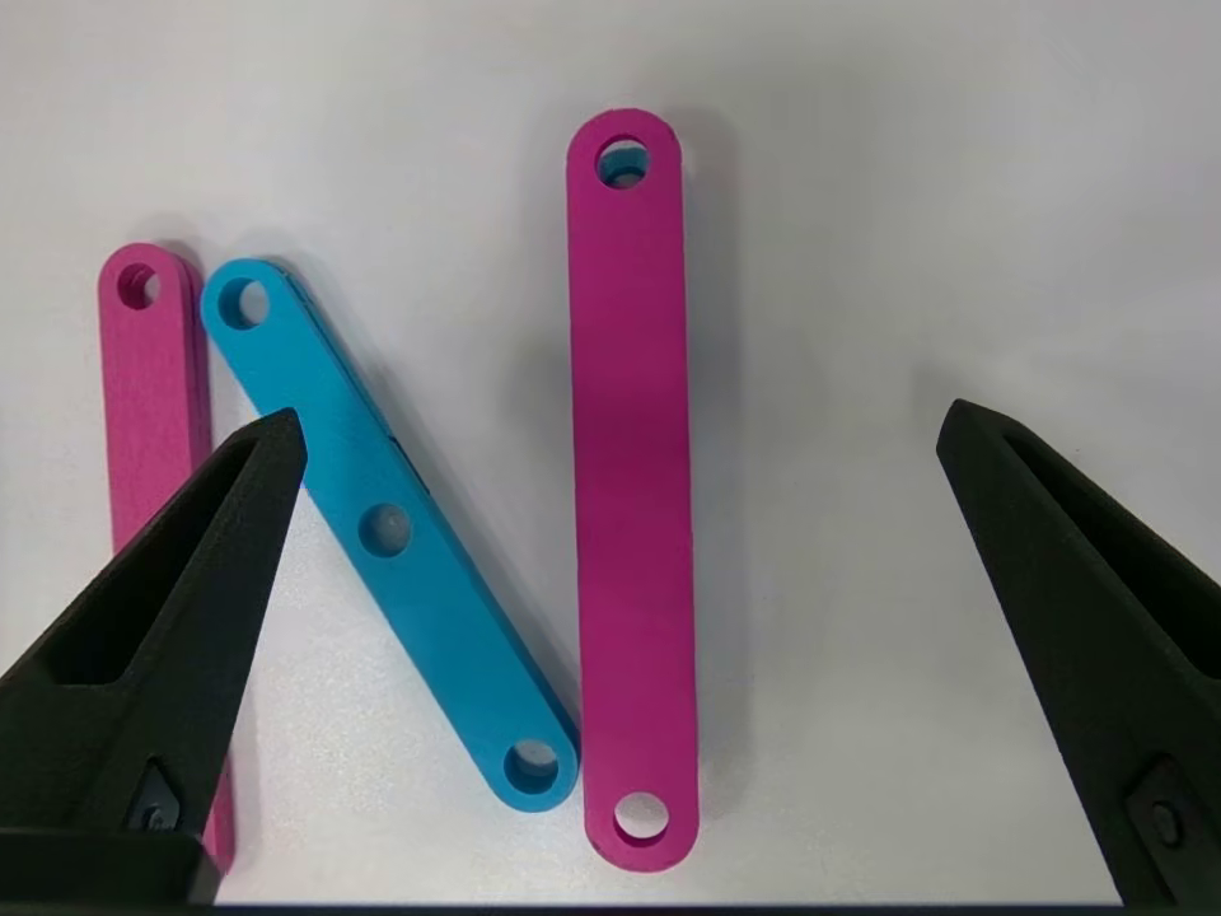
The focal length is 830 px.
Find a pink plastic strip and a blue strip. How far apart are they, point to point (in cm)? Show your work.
Pink plastic strip: pixel (628, 284), depth ≈ 14.0 cm
Blue strip: pixel (289, 367), depth ≈ 15.4 cm
Offset across the image ≈ 6.3 cm
Depth offset = 15.4 − 14.0 = 1.4 cm
Distance = √(offset across the image² + depth offset²) = √(6.3² + 1.4²) = 6.5 cm
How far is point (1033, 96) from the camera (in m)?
0.143
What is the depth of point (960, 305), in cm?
14.4
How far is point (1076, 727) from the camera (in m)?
0.092
